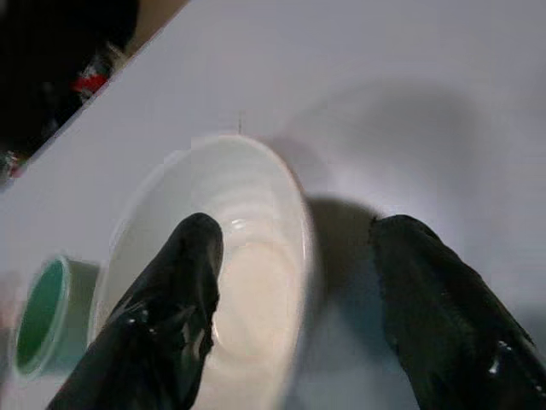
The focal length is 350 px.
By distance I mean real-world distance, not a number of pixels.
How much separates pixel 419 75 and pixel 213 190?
13.6 cm

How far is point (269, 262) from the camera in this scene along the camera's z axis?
202 millimetres

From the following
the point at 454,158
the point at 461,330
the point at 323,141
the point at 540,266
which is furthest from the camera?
the point at 323,141

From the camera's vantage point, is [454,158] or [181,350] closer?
[181,350]

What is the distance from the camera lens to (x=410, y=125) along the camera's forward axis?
18.9 centimetres

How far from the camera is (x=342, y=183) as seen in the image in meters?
0.204

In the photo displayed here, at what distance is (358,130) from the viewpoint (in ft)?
0.691

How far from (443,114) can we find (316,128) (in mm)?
81

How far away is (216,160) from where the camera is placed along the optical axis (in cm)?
19.5

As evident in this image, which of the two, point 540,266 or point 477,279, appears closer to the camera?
point 477,279

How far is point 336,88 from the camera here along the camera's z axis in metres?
0.236

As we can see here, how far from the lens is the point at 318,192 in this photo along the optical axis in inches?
8.32

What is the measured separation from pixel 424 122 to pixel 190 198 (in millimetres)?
140

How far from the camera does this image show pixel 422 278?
7.2 centimetres

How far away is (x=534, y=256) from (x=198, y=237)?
0.422 feet

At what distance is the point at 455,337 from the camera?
61mm

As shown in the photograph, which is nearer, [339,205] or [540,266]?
[540,266]

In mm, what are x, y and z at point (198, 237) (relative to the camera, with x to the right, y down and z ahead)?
(-18, 9, 86)

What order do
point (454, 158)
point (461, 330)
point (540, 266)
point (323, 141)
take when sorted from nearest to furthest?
1. point (461, 330)
2. point (540, 266)
3. point (454, 158)
4. point (323, 141)

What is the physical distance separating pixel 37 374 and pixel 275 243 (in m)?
0.188

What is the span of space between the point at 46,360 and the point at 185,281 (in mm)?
217

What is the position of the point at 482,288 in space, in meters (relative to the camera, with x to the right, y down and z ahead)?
(0.040, 0.017, 0.066)

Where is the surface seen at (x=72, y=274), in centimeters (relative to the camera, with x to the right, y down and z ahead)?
(-14.6, 5.3, 25.1)
